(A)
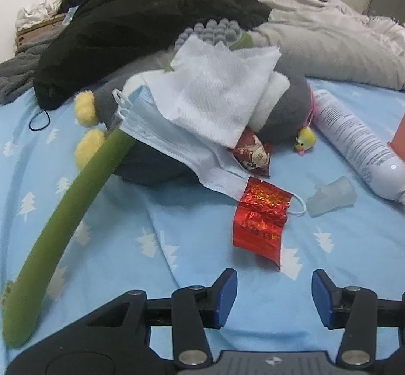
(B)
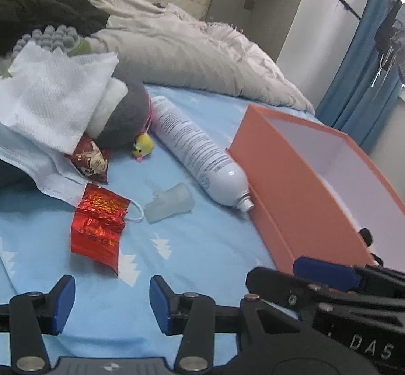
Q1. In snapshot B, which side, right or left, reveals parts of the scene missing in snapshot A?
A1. right

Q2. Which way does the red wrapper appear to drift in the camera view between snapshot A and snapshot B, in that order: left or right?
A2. left

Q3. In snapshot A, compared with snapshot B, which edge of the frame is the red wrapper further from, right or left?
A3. left

